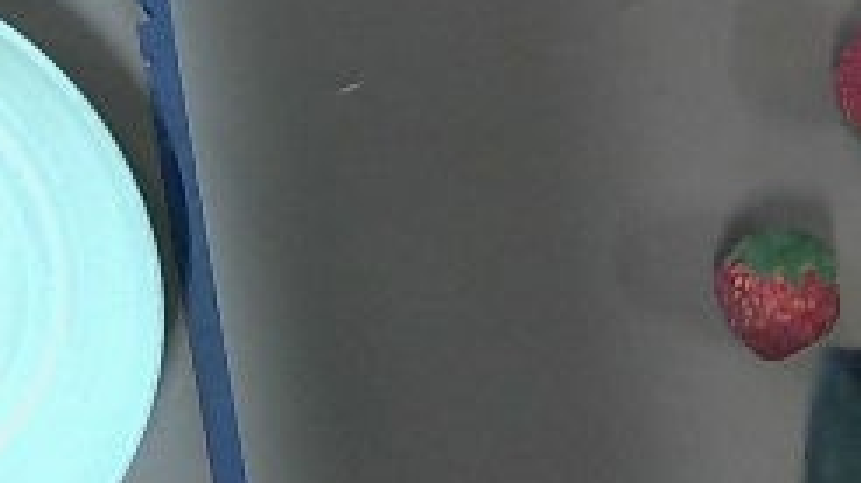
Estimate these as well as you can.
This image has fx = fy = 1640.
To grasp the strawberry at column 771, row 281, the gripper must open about 3.2 centimeters.
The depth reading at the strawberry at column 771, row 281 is 43.6 centimeters.
